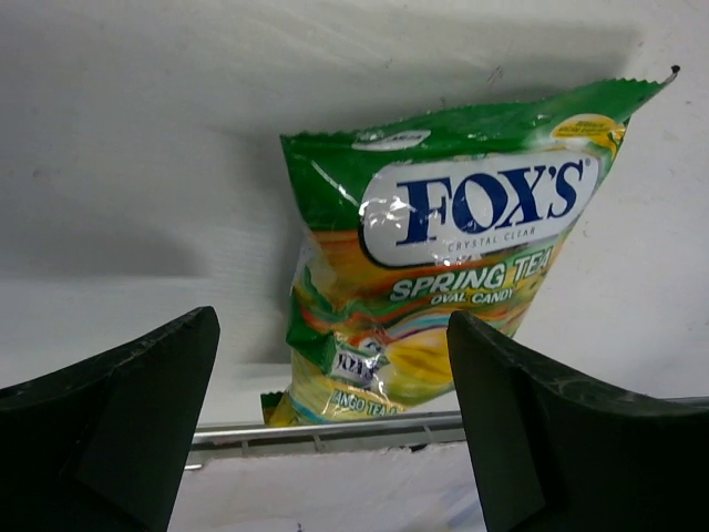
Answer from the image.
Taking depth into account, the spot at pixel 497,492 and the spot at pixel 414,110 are 114 millimeters apart.
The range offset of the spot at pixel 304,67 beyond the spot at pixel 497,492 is 25 millimeters.
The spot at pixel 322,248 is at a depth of 129 millimeters.
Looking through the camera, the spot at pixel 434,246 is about 137 millimeters away.
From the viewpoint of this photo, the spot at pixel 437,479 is 386 millimeters away.
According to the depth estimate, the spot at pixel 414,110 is 143 millimeters from the camera.
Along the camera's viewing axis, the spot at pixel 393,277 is 139 millimeters out.
